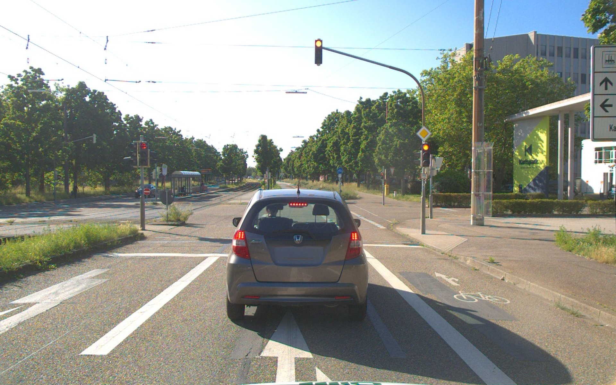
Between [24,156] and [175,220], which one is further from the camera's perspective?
[24,156]

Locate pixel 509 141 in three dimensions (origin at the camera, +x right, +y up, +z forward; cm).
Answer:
(2100, 483, 5524)

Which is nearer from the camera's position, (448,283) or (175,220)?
(448,283)

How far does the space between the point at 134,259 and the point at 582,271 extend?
29.8 feet

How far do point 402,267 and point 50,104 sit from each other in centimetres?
5657

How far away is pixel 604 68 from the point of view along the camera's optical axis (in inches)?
401

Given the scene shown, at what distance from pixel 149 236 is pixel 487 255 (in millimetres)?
10425

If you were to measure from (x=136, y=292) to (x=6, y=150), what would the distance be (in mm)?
52748

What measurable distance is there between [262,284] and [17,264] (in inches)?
223

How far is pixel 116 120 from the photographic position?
258 ft

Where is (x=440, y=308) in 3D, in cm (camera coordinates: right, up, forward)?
(173, -153, 700)

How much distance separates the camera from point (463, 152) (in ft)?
199

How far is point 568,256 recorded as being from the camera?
1196 cm

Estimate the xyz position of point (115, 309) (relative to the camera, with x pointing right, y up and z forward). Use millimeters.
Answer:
(-2539, -1461, 6641)

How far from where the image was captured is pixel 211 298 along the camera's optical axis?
290 inches

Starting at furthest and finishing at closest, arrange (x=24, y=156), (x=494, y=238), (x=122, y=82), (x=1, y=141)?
1. (x=24, y=156)
2. (x=1, y=141)
3. (x=122, y=82)
4. (x=494, y=238)

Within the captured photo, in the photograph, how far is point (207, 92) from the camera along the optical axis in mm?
38539

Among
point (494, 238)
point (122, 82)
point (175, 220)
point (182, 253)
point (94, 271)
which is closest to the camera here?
point (94, 271)

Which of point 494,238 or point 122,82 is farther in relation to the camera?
point 122,82

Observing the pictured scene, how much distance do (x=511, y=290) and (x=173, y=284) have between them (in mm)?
5516

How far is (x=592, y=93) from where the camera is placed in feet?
33.6

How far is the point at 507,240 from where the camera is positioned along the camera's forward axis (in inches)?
621

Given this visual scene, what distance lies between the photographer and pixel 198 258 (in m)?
11.5
